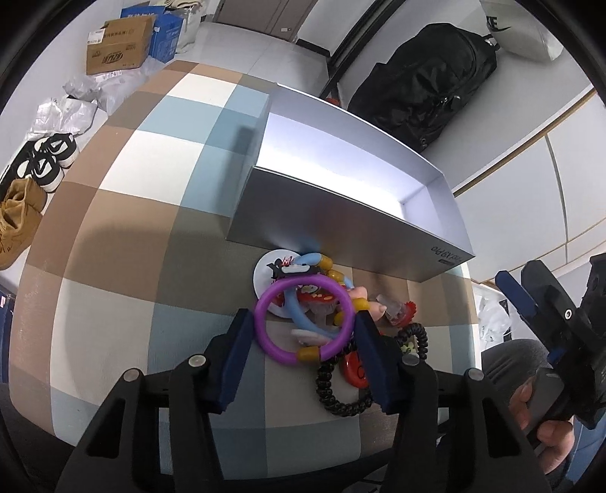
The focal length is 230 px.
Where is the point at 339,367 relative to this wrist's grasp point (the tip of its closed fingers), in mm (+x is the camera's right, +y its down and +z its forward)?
(23, 34, 5)

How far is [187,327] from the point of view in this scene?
0.351ft

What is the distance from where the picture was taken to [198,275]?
12.0 centimetres

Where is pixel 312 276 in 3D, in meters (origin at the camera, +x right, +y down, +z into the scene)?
(0.005, 0.009, 0.116)

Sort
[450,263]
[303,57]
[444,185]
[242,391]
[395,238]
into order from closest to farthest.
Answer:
[242,391], [395,238], [450,263], [444,185], [303,57]

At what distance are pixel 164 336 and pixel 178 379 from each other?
0.05m

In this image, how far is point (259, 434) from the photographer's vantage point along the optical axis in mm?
98

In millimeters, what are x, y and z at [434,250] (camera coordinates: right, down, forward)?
(92, -6, 145)

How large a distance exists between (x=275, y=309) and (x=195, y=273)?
0.160 feet

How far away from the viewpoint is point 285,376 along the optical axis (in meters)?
0.12

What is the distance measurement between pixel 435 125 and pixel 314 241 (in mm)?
478

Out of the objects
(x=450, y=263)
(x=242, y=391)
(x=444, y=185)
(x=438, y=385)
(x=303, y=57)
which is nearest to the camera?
(x=438, y=385)

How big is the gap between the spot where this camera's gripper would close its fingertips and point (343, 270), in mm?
53

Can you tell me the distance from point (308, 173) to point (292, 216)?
0.09 meters

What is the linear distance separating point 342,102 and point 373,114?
2.586 ft

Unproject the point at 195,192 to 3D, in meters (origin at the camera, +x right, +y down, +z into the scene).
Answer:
(-0.071, -0.044, 0.138)

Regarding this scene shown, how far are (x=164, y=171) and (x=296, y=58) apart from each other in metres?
1.93

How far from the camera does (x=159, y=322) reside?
0.10 metres

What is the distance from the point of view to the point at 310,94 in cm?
112.6

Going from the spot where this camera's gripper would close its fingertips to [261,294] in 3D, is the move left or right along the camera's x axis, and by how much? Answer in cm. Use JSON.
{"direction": "left", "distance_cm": 2.3}

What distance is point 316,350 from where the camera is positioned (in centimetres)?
11.4

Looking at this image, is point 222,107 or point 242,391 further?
point 222,107

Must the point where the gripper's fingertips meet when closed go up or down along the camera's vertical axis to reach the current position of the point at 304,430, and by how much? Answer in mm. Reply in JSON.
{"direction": "down", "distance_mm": 64}

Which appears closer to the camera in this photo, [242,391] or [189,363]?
[189,363]

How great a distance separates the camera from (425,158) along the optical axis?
1.613 feet

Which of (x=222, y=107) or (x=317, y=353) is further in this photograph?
(x=222, y=107)

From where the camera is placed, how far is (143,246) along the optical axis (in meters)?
0.11
